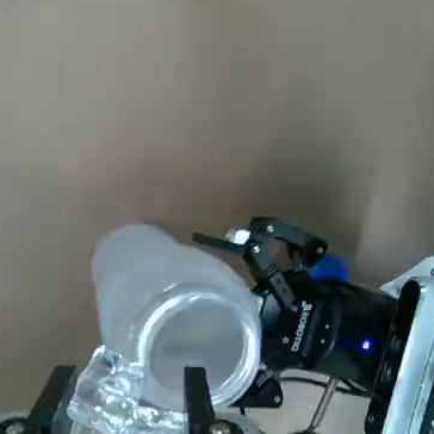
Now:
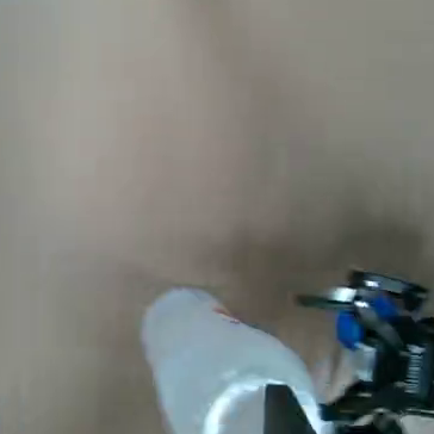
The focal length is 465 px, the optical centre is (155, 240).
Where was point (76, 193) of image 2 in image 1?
[27, 112]
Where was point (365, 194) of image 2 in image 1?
[329, 150]
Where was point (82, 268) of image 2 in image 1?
[27, 194]
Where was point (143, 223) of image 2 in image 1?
[96, 153]
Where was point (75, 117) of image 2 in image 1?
[33, 29]
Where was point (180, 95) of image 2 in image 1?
[149, 20]
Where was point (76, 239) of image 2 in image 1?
[23, 161]
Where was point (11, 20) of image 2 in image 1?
out of view
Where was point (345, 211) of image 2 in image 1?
[307, 164]
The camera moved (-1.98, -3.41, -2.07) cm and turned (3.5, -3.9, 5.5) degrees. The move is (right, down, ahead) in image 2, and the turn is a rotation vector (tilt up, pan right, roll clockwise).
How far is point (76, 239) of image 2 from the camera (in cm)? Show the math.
In image 1: (23, 161)
Lens distortion: small
Corrected for the turn = (23, 161) rotated by (-3.5, 3.9, -5.5) degrees = (52, 202)
Disparity in y = 202 − 239 = -37 px
Pixels from centre = 202 − 240 = -38 px
Depth = (focal length × move down − pixels from centre × move ahead) / disparity = (465 × (-3.41) − (-38) × (-2.07)) / (-37) = (-1585.65 − 78.66) / (-37) = -1664.31 / (-37) = 45.0 cm
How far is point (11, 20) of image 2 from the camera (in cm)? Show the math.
In image 1: out of view, so can't triangulate
Estimated depth ≈ 44.0 cm
